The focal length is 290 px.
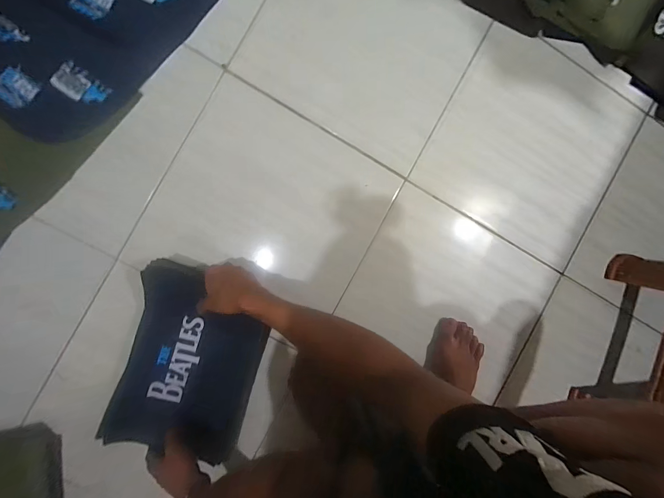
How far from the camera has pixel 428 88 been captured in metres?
0.589

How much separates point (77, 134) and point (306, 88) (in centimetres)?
51.4

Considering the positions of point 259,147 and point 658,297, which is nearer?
point 259,147

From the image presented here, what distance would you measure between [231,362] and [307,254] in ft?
0.840

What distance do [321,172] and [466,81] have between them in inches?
14.11

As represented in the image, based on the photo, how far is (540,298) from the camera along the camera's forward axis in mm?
628

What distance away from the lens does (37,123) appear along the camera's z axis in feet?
1.799

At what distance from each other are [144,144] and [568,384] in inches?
40.27

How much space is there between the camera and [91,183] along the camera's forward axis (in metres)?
0.543

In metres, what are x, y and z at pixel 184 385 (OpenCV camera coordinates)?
(-0.270, 0.250, 0.534)

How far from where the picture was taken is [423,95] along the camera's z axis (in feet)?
1.931

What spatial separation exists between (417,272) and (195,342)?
1.468ft

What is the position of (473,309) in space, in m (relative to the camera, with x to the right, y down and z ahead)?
(0.298, 0.128, 0.615)

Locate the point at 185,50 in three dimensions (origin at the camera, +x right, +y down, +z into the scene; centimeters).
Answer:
(-26.9, -36.3, 53.3)

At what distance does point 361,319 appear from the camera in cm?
58.4

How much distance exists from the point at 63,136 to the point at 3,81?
0.123 meters

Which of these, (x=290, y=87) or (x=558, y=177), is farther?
(x=558, y=177)

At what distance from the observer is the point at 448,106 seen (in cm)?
59.9

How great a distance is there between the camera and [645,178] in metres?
0.657

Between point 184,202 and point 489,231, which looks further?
point 489,231

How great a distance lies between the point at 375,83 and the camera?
1.879ft
